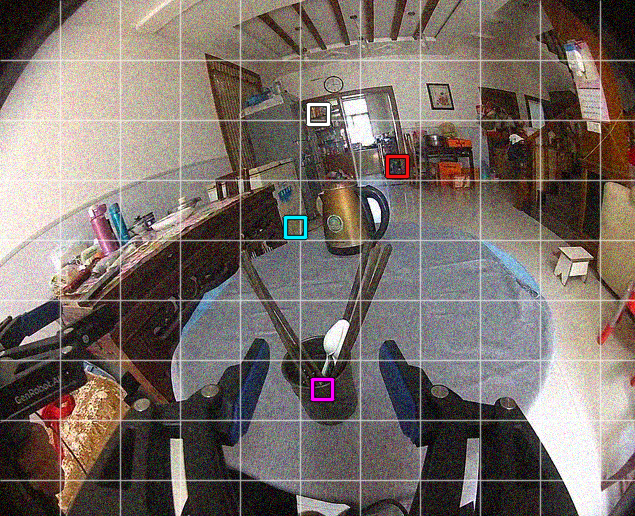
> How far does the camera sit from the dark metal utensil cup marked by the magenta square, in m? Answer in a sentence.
The distance between the lens and the dark metal utensil cup marked by the magenta square is 0.24 m.
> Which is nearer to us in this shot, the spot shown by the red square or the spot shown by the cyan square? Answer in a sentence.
Between the spot shown by the red square and the spot shown by the cyan square, the one that comes first in depth is the spot shown by the cyan square.
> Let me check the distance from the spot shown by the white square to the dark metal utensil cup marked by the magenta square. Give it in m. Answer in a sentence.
The Euclidean distance from the spot shown by the white square to the dark metal utensil cup marked by the magenta square measures 5.02 m.
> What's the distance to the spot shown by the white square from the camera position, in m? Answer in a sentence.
Relative to the camera, the spot shown by the white square sits at a depth of 3.98 m.
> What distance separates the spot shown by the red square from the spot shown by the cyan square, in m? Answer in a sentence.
The direct distance between the spot shown by the red square and the spot shown by the cyan square works out to 3.21 m.
